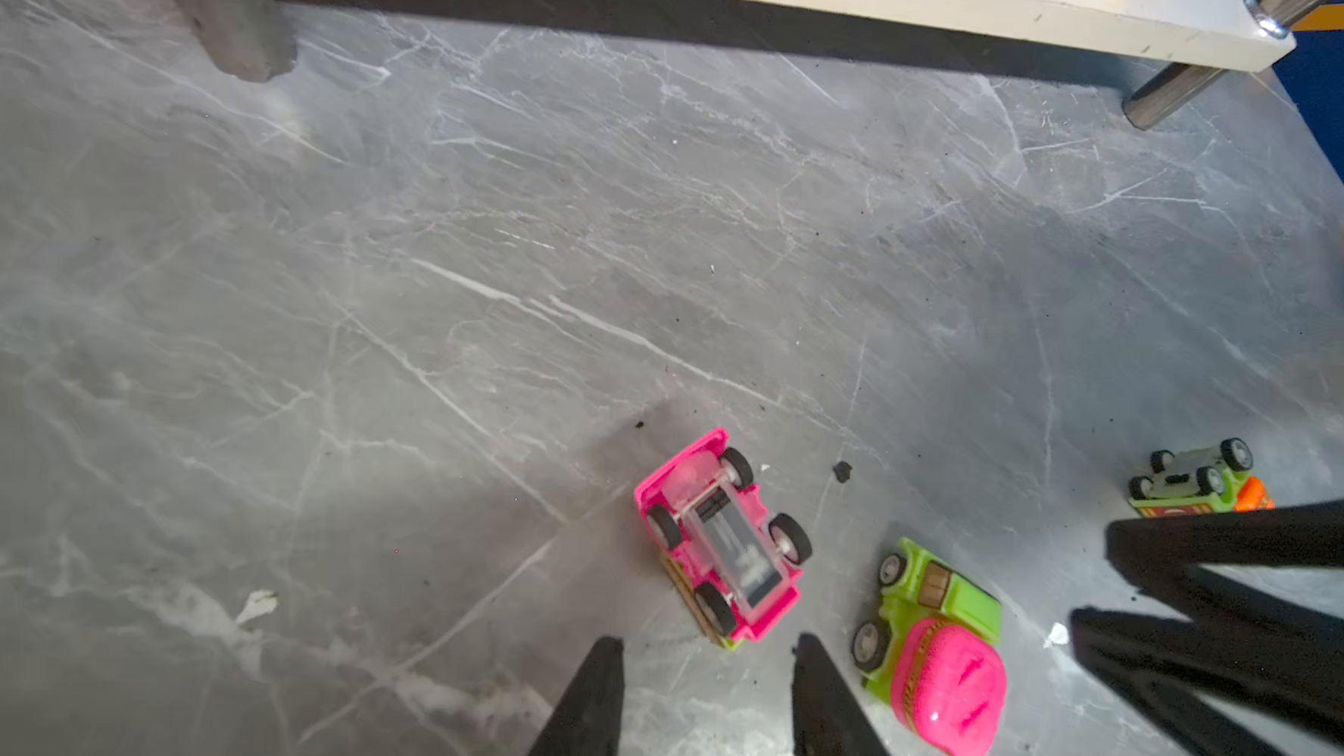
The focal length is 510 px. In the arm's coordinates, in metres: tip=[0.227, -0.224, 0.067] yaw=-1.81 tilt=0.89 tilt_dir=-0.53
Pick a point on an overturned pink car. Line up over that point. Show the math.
Overturned pink car: pixel (720, 538)
Where the gripper would land: (637, 640)
Gap right in the picture ≈ 0.012 m
Gap up in the picture ≈ 0.023 m
Picture right, in the arm's axes = (cos(yaw), sin(yaw)) = (cos(-1.81), sin(-1.81)) = (-0.237, -0.972)
Picture up, in the arm's axes = (-sin(yaw), cos(yaw)) = (0.972, -0.237)
Move = gap right × picture right + gap up × picture up = 0.012 × (-0.237, -0.972) + 0.023 × (0.972, -0.237) = (0.020, -0.017) m
New position = tip + move = (0.227, -0.224) + (0.020, -0.017) = (0.247, -0.241) m
Length of the move = √(0.020² + (-0.017)²) = 0.026 m
Lined up already (within 0.02 m)? 0.026 ≥ 0.02, so no
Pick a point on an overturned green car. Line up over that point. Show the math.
Overturned green car: pixel (1195, 479)
Where the gripper would land: (637, 640)
Gap right in the picture ≈ 0.221 m
Gap up in the picture ≈ 0.049 m
Picture right, in the arm's axes = (cos(yaw), sin(yaw)) = (cos(-1.81), sin(-1.81)) = (-0.237, -0.972)
Picture up, in the arm's axes = (-sin(yaw), cos(yaw)) = (0.972, -0.237)
Move = gap right × picture right + gap up × picture up = 0.221 × (-0.237, -0.972) + 0.049 × (0.972, -0.237) = (-0.005, -0.226) m
New position = tip + move = (0.227, -0.224) + (-0.005, -0.226) = (0.222, -0.450) m
Length of the move = √((-0.005)² + (-0.226)²) = 0.226 m
Lined up already (within 0.02 m)? 0.226 ≥ 0.02, so no
